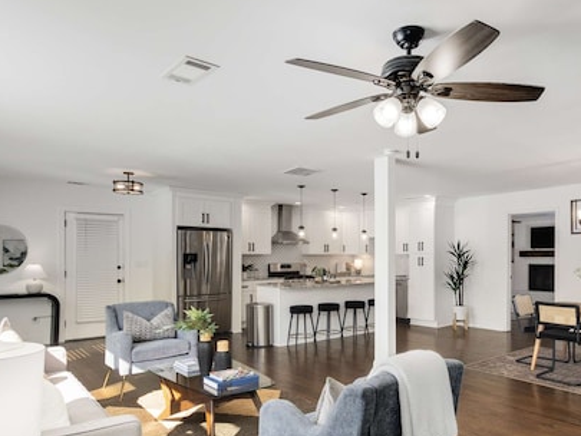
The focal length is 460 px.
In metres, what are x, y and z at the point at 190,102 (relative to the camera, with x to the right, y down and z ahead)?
(-0.73, -0.86, 3.63)

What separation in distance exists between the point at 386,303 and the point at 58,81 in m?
3.67

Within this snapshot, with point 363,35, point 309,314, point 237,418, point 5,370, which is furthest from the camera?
point 309,314

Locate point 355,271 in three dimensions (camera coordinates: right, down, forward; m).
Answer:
(1.61, 1.33, 11.06)

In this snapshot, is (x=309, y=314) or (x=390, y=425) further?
(x=309, y=314)

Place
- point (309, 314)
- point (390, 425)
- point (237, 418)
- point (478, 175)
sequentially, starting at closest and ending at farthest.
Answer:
point (390, 425)
point (237, 418)
point (478, 175)
point (309, 314)

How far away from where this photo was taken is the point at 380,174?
17.4ft

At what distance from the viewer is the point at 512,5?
2053 mm

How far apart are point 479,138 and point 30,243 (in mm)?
6799

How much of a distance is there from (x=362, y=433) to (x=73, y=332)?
7148 mm

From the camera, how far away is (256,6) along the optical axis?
2.24 metres

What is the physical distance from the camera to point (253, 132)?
4411 millimetres

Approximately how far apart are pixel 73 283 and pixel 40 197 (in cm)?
144

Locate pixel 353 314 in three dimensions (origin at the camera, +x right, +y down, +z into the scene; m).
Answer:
(1.11, 1.68, 7.77)

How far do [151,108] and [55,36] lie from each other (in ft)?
3.79

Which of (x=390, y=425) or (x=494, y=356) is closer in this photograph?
(x=390, y=425)

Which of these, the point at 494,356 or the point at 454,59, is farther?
the point at 494,356

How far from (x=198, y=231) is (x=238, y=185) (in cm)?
112

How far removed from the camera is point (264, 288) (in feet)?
24.4

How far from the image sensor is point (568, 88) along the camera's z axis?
2.96 meters

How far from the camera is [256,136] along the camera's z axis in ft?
15.0

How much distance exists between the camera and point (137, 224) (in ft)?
28.1

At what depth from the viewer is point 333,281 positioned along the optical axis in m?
8.42
